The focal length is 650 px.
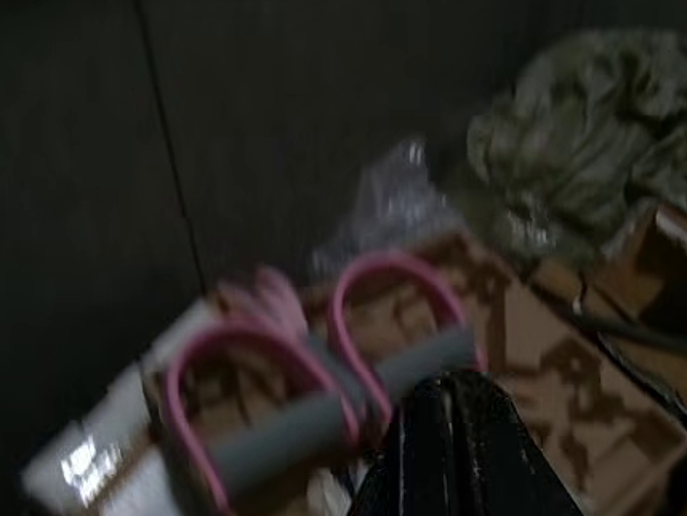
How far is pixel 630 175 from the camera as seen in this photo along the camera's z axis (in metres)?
0.671

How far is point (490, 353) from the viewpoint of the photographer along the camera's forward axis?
474 mm

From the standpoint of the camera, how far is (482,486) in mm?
76

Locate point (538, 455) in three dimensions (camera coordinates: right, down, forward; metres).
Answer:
(0.026, 0.026, 0.082)

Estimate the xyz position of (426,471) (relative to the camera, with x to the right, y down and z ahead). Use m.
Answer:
(0.011, 0.027, 0.080)

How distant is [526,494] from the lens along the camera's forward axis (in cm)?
7.5

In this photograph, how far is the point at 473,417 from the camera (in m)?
0.090

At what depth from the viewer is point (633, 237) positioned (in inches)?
23.66

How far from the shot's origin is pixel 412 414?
0.093m

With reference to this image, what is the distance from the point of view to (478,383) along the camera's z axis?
100mm

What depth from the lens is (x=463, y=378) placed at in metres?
0.102
